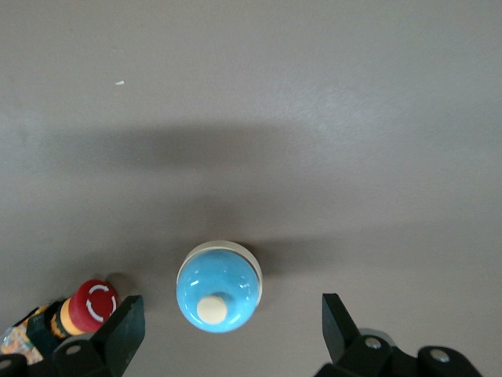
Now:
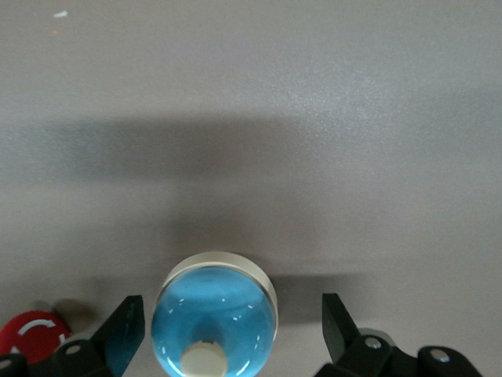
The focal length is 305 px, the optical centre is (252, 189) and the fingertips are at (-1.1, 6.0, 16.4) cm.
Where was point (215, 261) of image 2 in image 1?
[219, 245]
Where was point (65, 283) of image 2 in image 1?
[113, 261]
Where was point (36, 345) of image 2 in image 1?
[99, 302]
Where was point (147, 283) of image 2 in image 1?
[172, 259]
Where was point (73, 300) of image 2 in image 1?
[119, 273]
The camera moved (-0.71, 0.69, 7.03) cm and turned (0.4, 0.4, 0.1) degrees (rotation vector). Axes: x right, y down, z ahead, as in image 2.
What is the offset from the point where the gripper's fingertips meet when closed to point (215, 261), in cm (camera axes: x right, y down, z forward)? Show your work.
In image 1: (219, 245)
Lens distortion: small
Corrected for the turn = (219, 245) rotated by (-0.4, -0.4, -0.1) degrees = (217, 247)
Parallax in y = 247 - 261 = -14 px
Pixels from centre = 247 - 189 = 58 px
Depth = (focal length · move down - pixels from centre · move ahead) / parallax = (305 · 0.69 - 58 · 7.03) / (-14) = (210.45 - 407.74) / (-14) = -197.29 / (-14) = 14.1 cm
Right of the camera = (x - centre x) · depth / focal length = (215 - 252) · 14.1 / 305 = -1.7 cm
Down from the camera = (y - centre y) · depth / focal length = (261 - 189) · 14.1 / 305 = 3.3 cm
From the fingertips = (right, down, depth) - fingertips = (-1.7, 3.3, 14.1) - (-1.1, 6.0, 16.4) = (-0.6, -2.7, -2.3) cm
Is that point where the fingertips would close? no
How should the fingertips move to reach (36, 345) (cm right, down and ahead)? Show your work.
In image 1: (99, 302)
Lens distortion: small
Corrected for the turn = (99, 302) rotated by (-0.4, -0.4, -0.1) degrees = (96, 305)
Parallax in x = 96 - 36 = 60 px
Pixels from centre = 96 - 252 = -156 px
Depth = (focal length · move right - pixels from centre · move ahead) / parallax = (305 · (-0.71) - (-156) · 7.03) / 60 = (-216.55 - (-1096.68)) / 60 = 880.13 / 60 = 14.7 cm
Right of the camera ≈ -10.6 cm
Down from the camera ≈ 7.6 cm
From the fingertips = (right, down, depth) - fingertips = (-10.6, 7.6, 14.7) - (-1.1, 6.0, 16.4) = (-9.5, 1.6, -1.7) cm
Is that point where the fingertips would close? no
